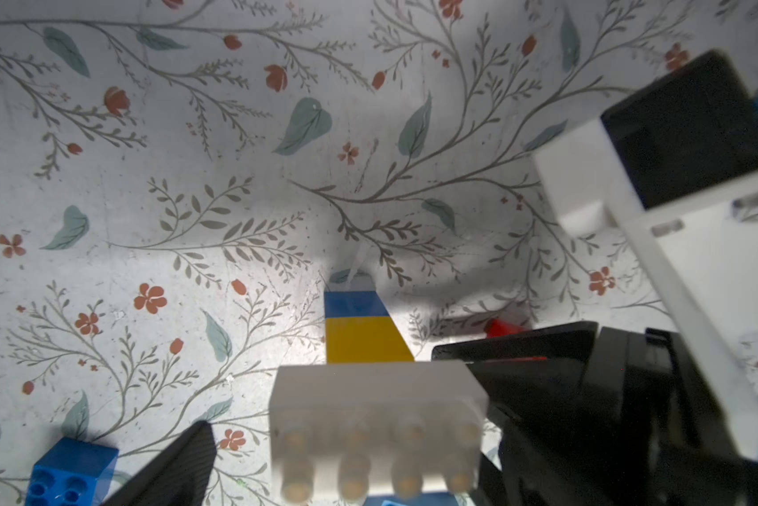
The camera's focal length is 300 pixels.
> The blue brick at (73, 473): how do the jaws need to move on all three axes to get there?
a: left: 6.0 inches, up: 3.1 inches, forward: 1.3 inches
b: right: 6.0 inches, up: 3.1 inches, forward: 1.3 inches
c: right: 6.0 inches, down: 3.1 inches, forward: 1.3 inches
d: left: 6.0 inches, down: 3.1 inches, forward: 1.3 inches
d
